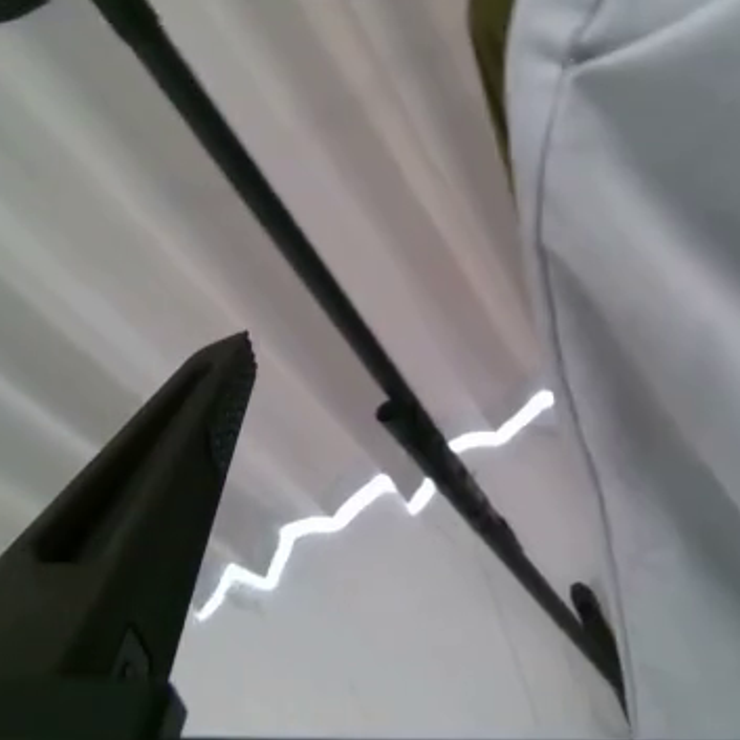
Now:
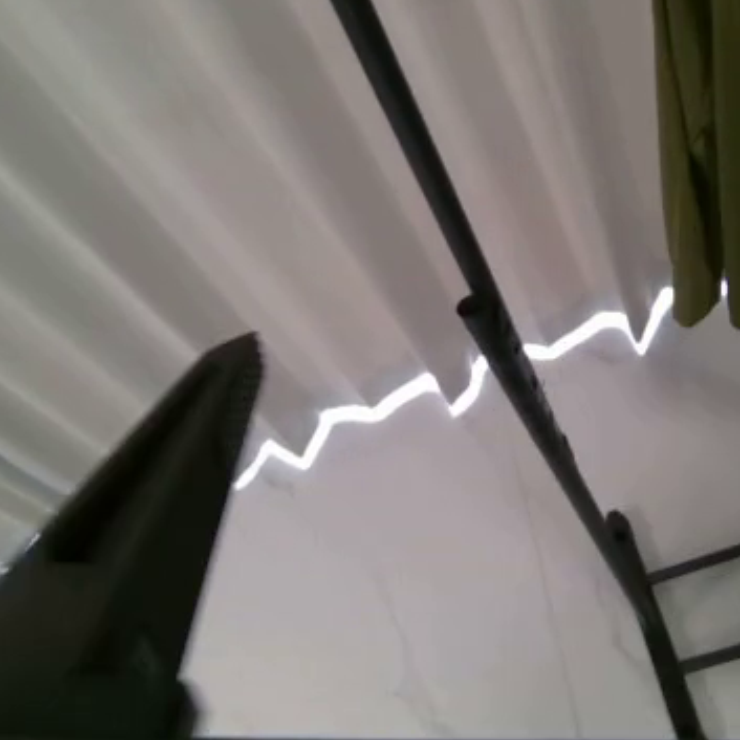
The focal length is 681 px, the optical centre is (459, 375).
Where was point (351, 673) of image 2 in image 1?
out of view
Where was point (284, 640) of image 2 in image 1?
out of view
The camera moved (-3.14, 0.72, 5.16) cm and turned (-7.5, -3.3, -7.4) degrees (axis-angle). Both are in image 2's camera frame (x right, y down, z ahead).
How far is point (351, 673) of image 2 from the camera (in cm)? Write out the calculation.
Match in image 1: out of view, so can't triangulate
Depth ≈ 119.3 cm
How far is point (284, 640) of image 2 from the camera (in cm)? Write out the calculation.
Match in image 1: out of view, so can't triangulate
Depth ≈ 128.4 cm
